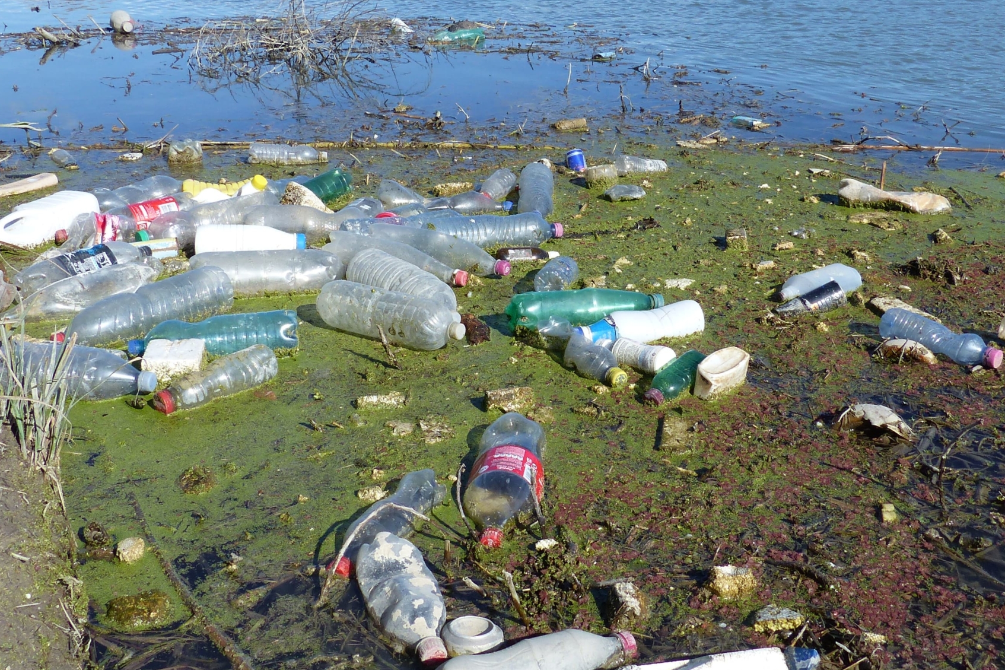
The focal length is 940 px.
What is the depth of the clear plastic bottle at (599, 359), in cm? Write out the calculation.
Opposite edges: (566, 345), (627, 382)
True size: about 29.4 cm
Size in the image = sqrt((627 - 566)^2 + (382 - 345)^2) = 71 px
Depth = focal length * true size / size in the image = 940 * 29.4 / 71 = 389.2 cm
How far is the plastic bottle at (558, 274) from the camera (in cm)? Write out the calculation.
Opposite edges: (534, 277), (577, 277)
True size: about 21.2 cm
Size in the image = 577 - 534 = 43 px
Depth = focal length * true size / size in the image = 940 * 21.2 / 43 = 463.4 cm
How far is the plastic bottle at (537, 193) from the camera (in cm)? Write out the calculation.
Opposite edges: (545, 161), (544, 217)
True size: about 34.3 cm
Size in the image = sqrt((545 - 544)^2 + (217 - 161)^2) = 56 px
Depth = focal length * true size / size in the image = 940 * 34.3 / 56 = 575.7 cm
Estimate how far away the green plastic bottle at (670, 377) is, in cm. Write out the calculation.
Opposite edges: (644, 400), (704, 357)
True size: about 28.9 cm
Size in the image = sqrt((704 - 644)^2 + (400 - 357)^2) = 74 px
Depth = focal length * true size / size in the image = 940 * 28.9 / 74 = 367.1 cm
